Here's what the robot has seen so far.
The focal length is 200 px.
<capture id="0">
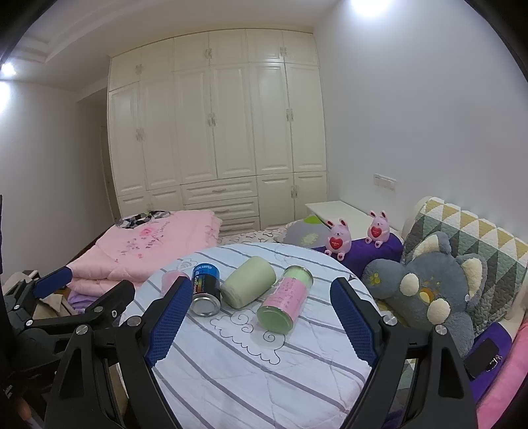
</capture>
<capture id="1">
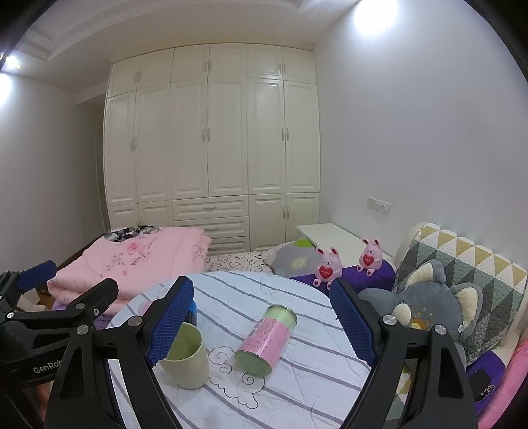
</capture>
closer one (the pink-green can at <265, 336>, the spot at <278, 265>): the pink-green can at <265, 336>
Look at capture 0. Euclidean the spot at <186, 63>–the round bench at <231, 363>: 2.43 m
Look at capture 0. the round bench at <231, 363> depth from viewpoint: 0.27 m
